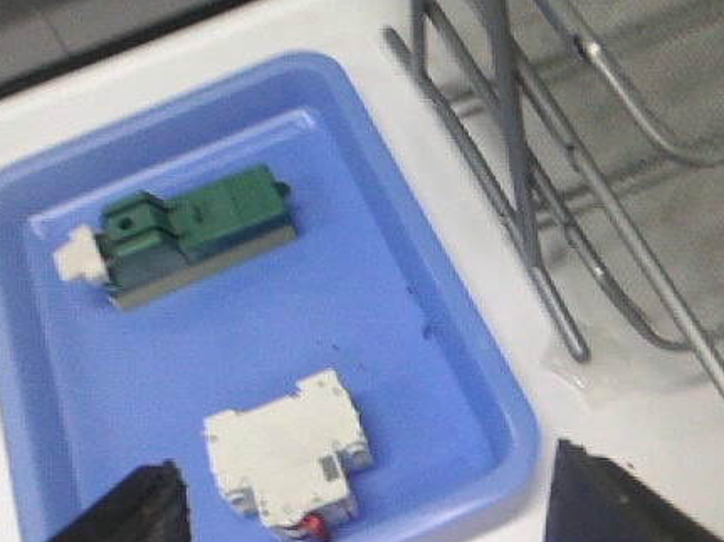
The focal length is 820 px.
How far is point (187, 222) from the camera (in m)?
0.486
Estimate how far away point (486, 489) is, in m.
0.387
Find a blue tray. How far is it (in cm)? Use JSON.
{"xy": [108, 393], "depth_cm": 47.7}
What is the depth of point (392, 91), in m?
0.558
